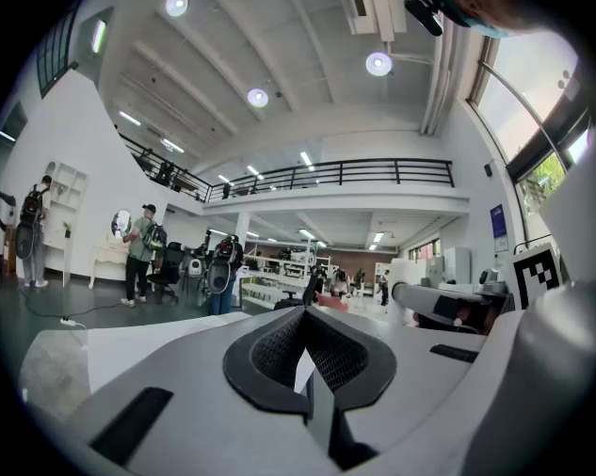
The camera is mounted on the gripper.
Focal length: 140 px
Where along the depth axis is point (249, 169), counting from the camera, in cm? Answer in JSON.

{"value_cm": 674.3}

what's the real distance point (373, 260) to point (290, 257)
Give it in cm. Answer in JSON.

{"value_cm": 487.1}

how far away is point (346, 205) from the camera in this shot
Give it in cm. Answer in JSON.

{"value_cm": 268.0}

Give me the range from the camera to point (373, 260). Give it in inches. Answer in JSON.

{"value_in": 246.4}

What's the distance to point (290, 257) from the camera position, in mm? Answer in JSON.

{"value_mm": 3212}

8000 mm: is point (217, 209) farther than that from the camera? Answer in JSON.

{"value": false}

